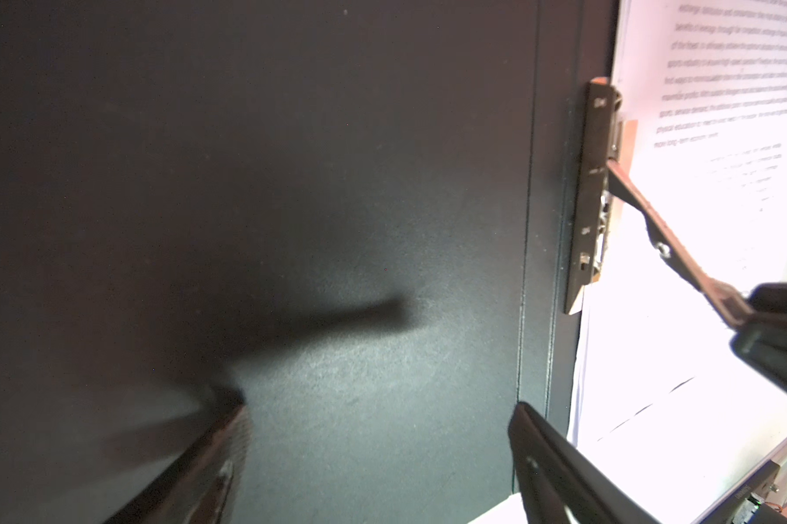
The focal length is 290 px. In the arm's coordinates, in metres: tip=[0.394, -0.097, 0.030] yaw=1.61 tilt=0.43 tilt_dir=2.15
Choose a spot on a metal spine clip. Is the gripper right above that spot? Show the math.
Metal spine clip: at (588, 194)
Where the gripper would land: (354, 390)
Gap right in the picture ~ 0.108 m
Gap up in the picture ~ 0.066 m
Picture right, in the arm's axes = (cos(yaw), sin(yaw)) = (cos(1.61), sin(1.61)) = (-0.039, 0.999)
Picture up, in the arm's axes = (-sin(yaw), cos(yaw)) = (-0.999, -0.039)
Move = gap right * picture right + gap up * picture up = 0.108 * (-0.039, 0.999) + 0.066 * (-0.999, -0.039) = (-0.070, 0.105) m
New position = tip + move = (0.394, -0.097) + (-0.070, 0.105) = (0.324, 0.008) m
Length of the move = sqrt((-0.070)**2 + 0.105**2) = 0.126 m
Lined up (within 0.02 m)? 0.126 >= 0.02, so no
